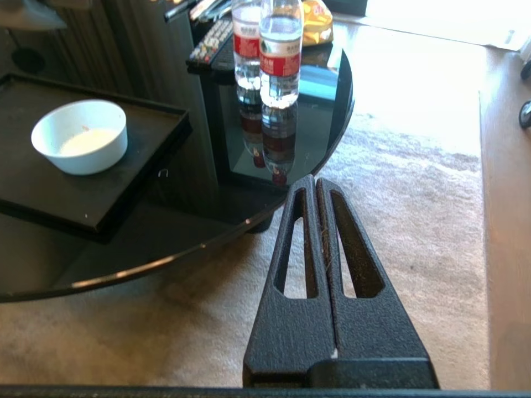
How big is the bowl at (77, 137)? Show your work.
Actual size ≈ 12.1 cm
Edges: (31, 141), (126, 134)
Apparent size = sqrt((126 - 31)^2 + (141 - 134)^2) = 95 px
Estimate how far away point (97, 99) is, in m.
0.590
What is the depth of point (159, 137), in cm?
53.1
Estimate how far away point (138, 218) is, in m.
0.440
